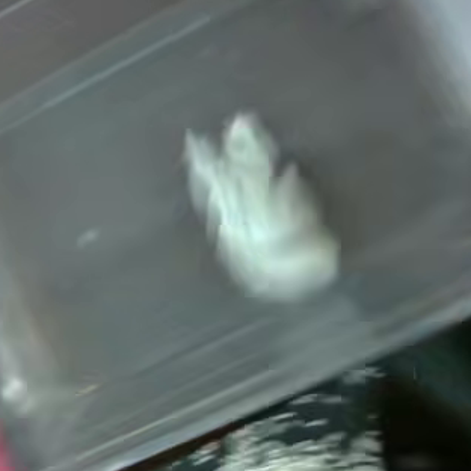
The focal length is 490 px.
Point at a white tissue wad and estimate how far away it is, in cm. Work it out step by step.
Position in the image: (261, 221)
Edges: (220, 141), (303, 297)
Apparent size = √((303 - 220)² + (297 - 141)²) = 177 px
Physical size ≈ 9.5 cm
Depth = focal length × physical size / apparent size = 490 × 9.5 / 177 = 26.3 cm
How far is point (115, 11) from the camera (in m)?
0.246
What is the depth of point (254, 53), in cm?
27.5
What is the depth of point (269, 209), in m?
0.265
